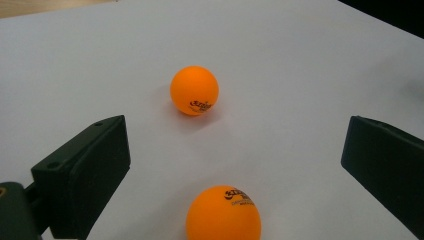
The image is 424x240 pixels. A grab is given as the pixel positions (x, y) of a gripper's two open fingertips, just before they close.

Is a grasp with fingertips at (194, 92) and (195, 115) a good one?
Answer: No

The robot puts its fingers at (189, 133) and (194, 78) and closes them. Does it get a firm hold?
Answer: Yes

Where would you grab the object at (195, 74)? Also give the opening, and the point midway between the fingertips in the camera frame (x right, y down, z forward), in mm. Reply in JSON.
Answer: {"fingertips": [[147, 98], [236, 101]], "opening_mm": 78, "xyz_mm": [-16, -18, 189]}

